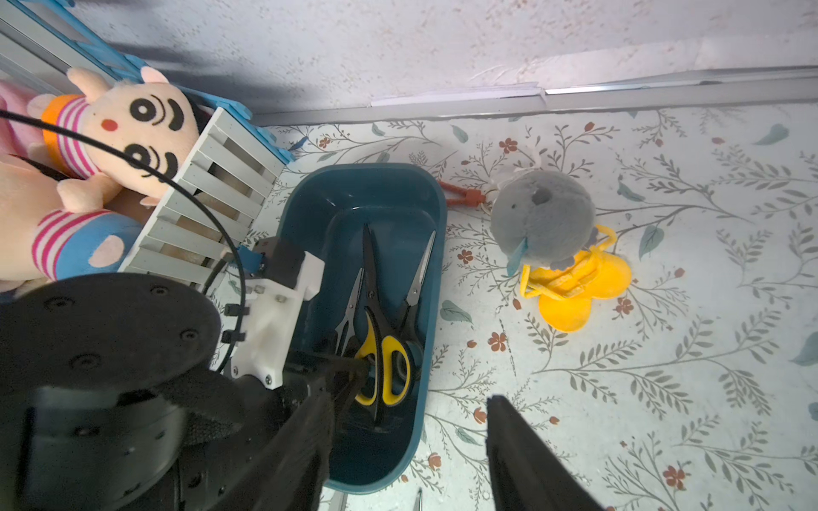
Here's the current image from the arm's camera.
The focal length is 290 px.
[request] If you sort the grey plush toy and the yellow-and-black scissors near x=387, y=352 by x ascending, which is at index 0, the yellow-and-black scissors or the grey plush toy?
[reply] the yellow-and-black scissors
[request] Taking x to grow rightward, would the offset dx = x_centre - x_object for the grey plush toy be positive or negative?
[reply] negative
